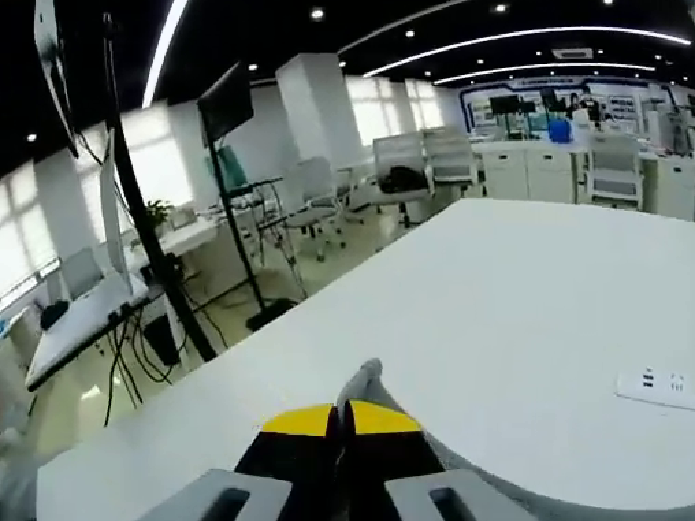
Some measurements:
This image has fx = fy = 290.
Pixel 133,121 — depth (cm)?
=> I'd estimate 304.3 centimetres.
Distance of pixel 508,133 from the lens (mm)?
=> About 4395 millimetres.
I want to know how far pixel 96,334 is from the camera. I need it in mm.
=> I'd estimate 291 millimetres.
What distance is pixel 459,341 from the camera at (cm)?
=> Approximately 29.7 centimetres.
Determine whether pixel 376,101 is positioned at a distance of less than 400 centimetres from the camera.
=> nope
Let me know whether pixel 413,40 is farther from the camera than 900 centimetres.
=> nope
